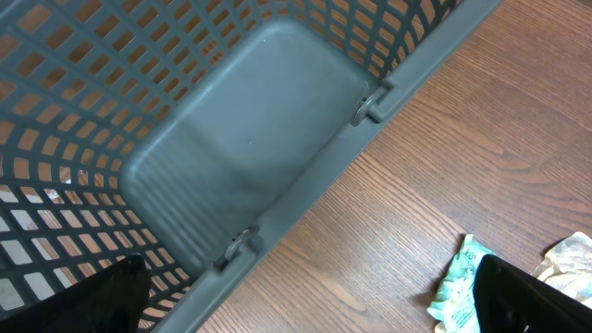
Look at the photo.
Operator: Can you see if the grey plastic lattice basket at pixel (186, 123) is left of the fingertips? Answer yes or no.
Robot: Yes.
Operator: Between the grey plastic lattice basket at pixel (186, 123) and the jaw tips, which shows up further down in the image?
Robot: The jaw tips.
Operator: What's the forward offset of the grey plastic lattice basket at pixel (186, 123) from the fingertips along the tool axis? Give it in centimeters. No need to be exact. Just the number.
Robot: 36
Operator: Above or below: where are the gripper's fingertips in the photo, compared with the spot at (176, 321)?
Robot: Above.
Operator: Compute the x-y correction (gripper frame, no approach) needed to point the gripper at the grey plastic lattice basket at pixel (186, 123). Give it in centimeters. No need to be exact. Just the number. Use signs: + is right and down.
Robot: -17, 7
